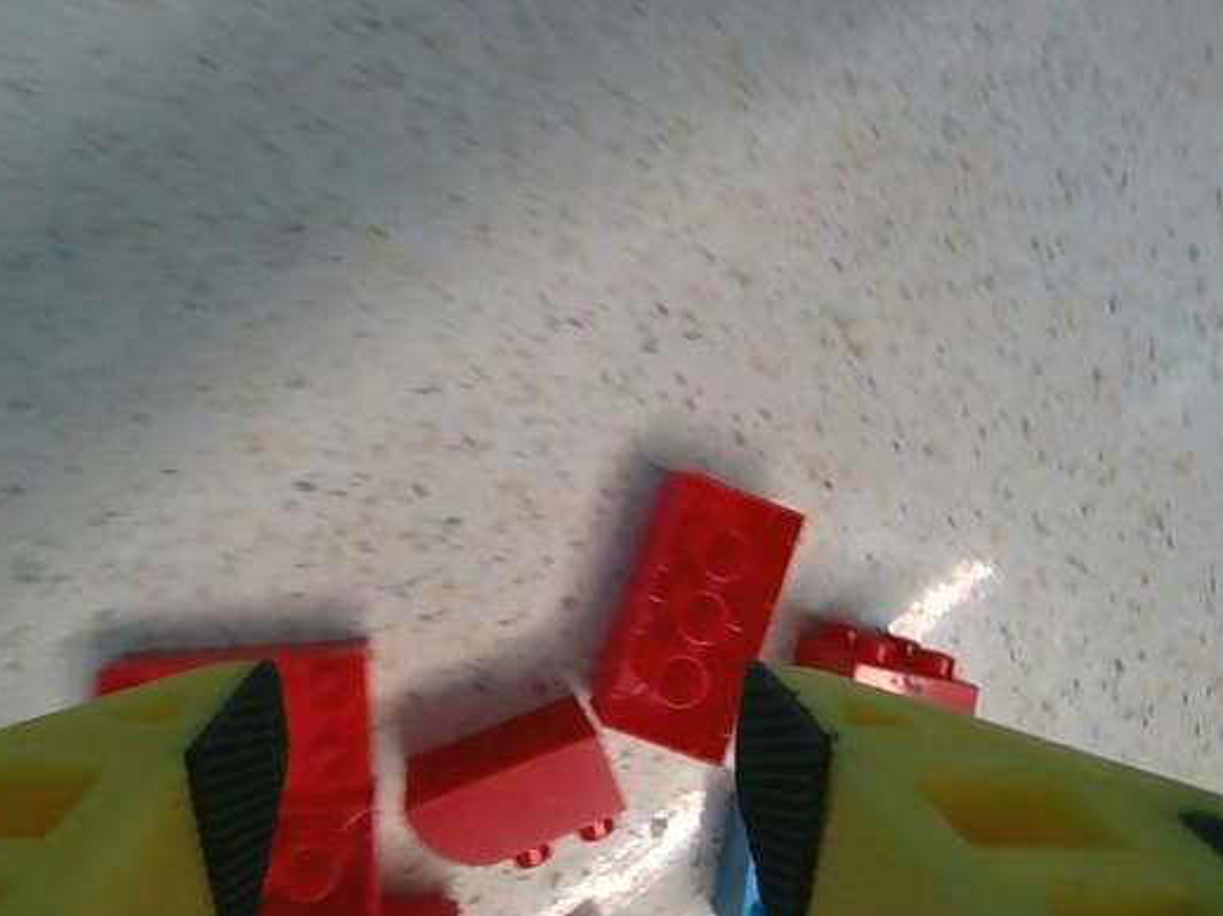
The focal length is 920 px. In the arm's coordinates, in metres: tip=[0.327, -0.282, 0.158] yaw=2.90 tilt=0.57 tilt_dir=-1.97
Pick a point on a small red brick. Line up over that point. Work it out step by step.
Small red brick: pixel (511, 777)
Going straight down, the gripper lands at: (455, 559)
Error right in the picture ≈ 0.011 m
Error up in the picture ≈ -0.046 m
Picture right, in the arm's axes = (cos(yaw), sin(yaw)) = (cos(2.90), sin(2.90)) = (-0.971, 0.239)
Picture up, in the arm's axes = (-sin(yaw), cos(yaw)) = (-0.239, -0.971)
Move = error right × picture right + error up × picture up = 0.011 × (-0.971, 0.239) + (-0.046) × (-0.239, -0.971) = (0.000, 0.047) m
Target = tip + move = (0.327, -0.282) + (0.000, 0.047) = (0.327, -0.235) m
Distance to move = √(0.000² + 0.047²) = 0.047 m
Lined up already (within 0.02 m)? 0.047 ≥ 0.02, so no
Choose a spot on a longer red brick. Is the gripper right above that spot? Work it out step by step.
Longer red brick: pixel (700, 579)
Going straight down, the gripper lands at: (455, 559)
Error right in the picture ≈ 0.057 m
Error up in the picture ≈ -0.003 m
Picture right, in the arm's axes = (cos(yaw), sin(yaw)) = (cos(2.90), sin(2.90)) = (-0.971, 0.239)
Picture up, in the arm's axes = (-sin(yaw), cos(yaw)) = (-0.239, -0.971)
Move = error right × picture right + error up × picture up = 0.057 × (-0.971, 0.239) + (-0.003) × (-0.239, -0.971) = (-0.055, 0.017) m
Target = tip + move = (0.327, -0.282) + (-0.055, 0.017) = (0.272, -0.265) m
Distance to move = √((-0.055)² + 0.017²) = 0.058 m
Lined up (within 0.02 m)? 0.058 ≥ 0.02, so no
